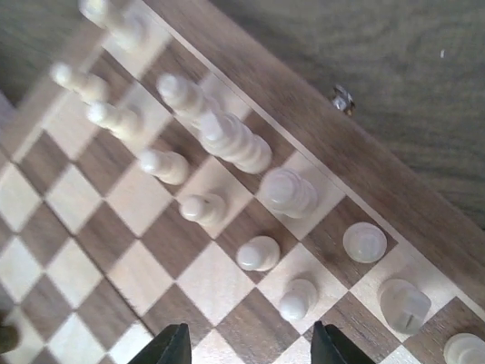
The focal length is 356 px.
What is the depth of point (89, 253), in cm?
19.7
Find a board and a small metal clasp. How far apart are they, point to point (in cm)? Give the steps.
Board: pixel (220, 282), depth: about 17.4 cm
Small metal clasp: pixel (345, 99), depth: about 16.7 cm
Offset in the image plane: about 10.6 cm
Depth offset = 17.4 - 16.7 = 0.7 cm
Total distance = sqrt(offset in the image plane^2 + depth offset^2) = sqrt(10.6^2 + 0.7^2) = 10.6 cm
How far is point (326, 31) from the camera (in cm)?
18.7
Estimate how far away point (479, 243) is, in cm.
14.3
